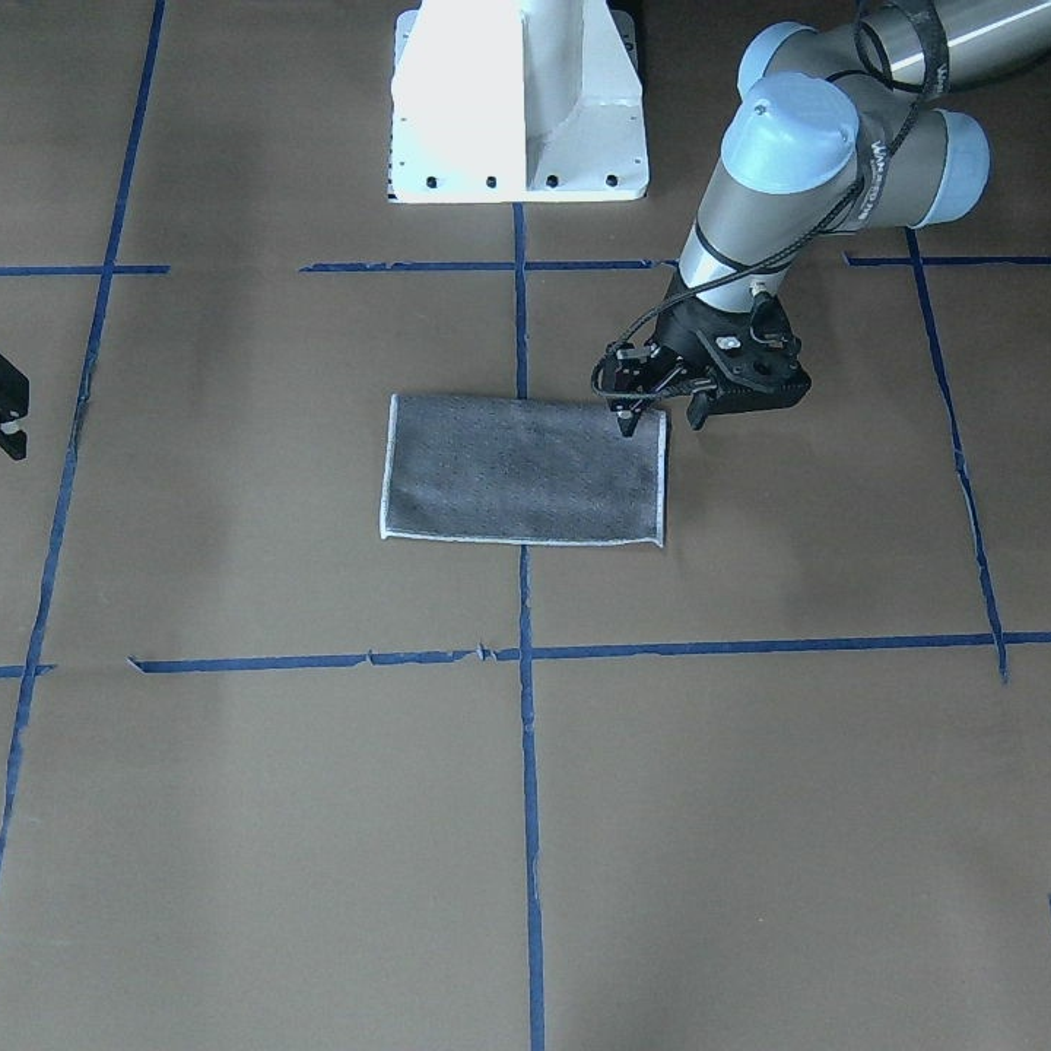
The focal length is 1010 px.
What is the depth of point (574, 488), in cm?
89.0
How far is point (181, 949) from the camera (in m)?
0.731
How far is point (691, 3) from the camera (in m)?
1.148
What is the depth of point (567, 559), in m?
0.872
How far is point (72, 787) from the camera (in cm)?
77.7
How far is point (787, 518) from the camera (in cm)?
89.3
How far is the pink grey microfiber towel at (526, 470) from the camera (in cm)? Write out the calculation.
Physical size ≈ 24.9 cm
Opposite edges: (385, 465), (666, 475)
Apparent size = √((666 - 385)² + (475 - 465)²) = 281 px
Distance = focal length · physical size / apparent size = 1010 · 24.9 / 281 = 89.5 cm
